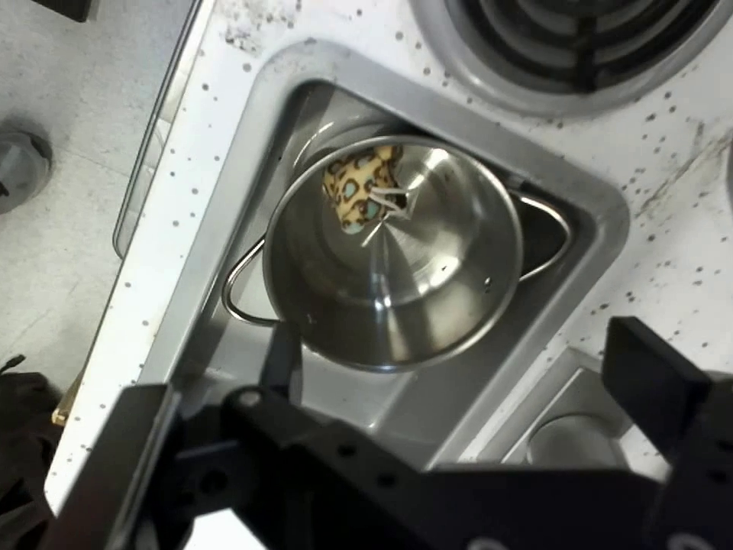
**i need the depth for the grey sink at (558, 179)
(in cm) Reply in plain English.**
The camera depth at the grey sink at (558, 179) is 25 cm.

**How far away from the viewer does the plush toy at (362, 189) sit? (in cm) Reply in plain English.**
The range from the camera to the plush toy at (362, 189) is 27 cm.

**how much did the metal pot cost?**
can't tell from a photo

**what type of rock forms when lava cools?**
igneous rock

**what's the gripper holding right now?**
nothing, it looks empty

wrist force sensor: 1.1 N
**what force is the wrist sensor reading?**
the wrist sensor is reading 1.1 N.

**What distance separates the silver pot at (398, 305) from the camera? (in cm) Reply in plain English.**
The distance between the camera and the silver pot at (398, 305) comes out to 31 cm.

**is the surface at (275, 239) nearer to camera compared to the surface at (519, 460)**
Yes

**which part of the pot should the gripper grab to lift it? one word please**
handle

